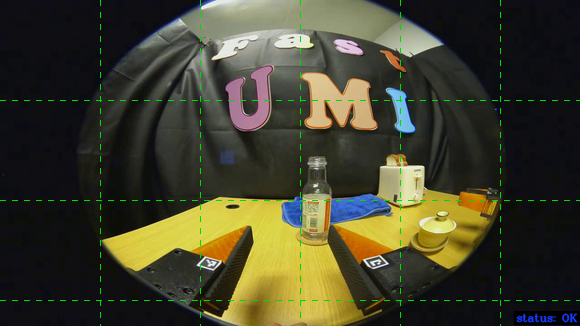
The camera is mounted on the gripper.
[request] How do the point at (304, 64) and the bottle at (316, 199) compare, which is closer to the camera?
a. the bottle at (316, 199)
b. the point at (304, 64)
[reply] a. the bottle at (316, 199)
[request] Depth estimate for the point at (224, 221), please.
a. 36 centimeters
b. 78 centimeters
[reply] a. 36 centimeters
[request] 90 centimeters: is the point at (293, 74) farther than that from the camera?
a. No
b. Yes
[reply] a. No
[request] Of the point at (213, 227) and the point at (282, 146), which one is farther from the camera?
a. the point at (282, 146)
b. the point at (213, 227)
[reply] a. the point at (282, 146)
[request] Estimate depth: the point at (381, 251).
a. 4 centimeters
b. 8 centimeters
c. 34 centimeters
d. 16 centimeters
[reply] b. 8 centimeters
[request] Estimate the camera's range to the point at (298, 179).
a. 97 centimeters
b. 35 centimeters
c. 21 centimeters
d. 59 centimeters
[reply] d. 59 centimeters
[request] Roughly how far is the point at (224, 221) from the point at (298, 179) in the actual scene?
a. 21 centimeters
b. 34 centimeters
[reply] b. 34 centimeters
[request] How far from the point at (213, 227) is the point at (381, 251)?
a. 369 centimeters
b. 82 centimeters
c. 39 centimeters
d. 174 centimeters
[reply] c. 39 centimeters
